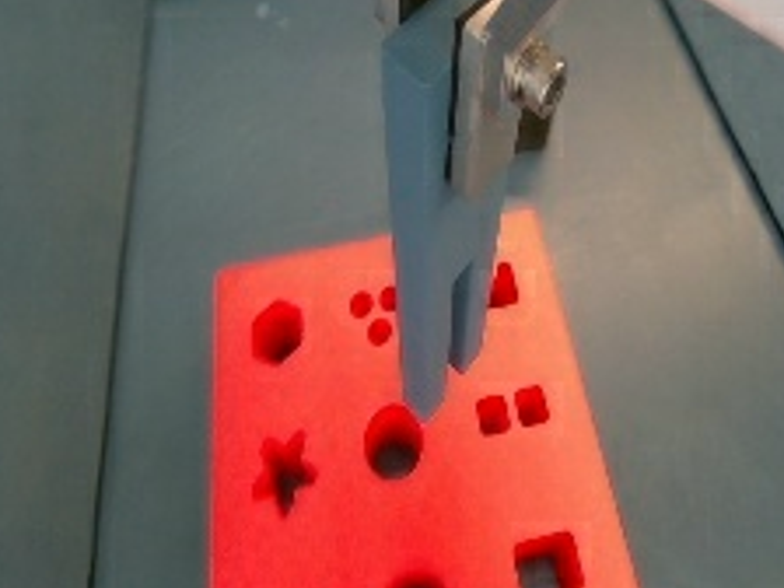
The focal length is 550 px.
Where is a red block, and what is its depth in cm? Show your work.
Location: (425, 495)
Edges: (211, 447), (596, 447)
Apparent size = 596 - 211 = 385 px
Physical size ~ 22.9 cm
Depth = focal length * physical size / apparent size = 550 * 22.9 / 385 = 32.7 cm
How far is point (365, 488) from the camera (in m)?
0.315
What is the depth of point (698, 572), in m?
0.341
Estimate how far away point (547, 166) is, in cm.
47.8
